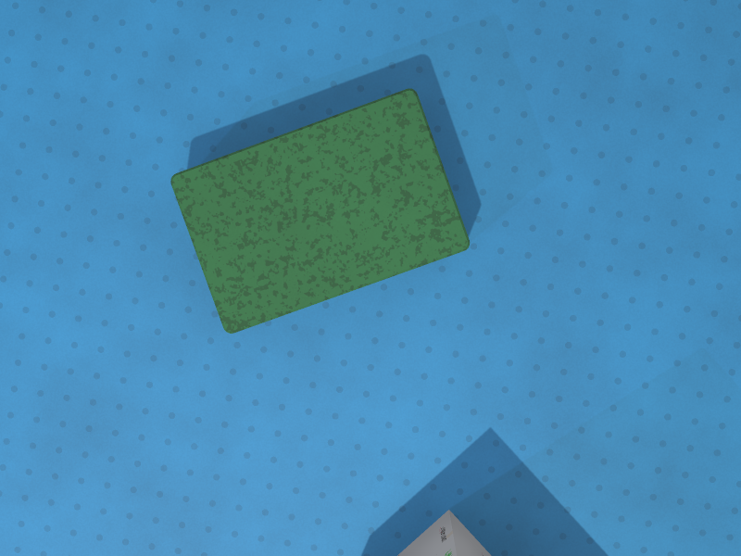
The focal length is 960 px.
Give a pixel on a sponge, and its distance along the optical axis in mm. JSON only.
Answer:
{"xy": [320, 211], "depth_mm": 406}

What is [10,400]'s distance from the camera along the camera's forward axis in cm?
44.3

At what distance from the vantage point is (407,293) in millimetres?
434

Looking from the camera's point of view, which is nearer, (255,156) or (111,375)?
(255,156)

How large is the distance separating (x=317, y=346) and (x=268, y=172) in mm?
83

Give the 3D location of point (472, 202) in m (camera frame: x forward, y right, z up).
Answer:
(0.432, 0.046, 0.034)

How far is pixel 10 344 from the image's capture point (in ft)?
1.448

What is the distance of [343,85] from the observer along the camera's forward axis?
0.431 m

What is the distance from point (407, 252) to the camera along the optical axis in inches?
15.98

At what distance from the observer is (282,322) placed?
1.433 ft

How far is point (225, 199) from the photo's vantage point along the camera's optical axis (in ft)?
1.337

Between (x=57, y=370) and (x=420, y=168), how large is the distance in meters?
0.190

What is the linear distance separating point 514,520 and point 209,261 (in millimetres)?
180

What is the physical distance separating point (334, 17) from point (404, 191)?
8.9 cm

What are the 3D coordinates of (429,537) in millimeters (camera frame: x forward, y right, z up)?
(424, 26, -114)

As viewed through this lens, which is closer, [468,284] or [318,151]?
[318,151]

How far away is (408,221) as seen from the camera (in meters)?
0.405
